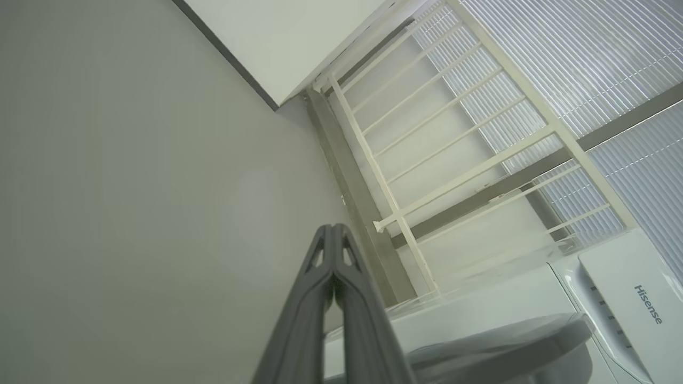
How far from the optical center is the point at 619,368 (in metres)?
0.333
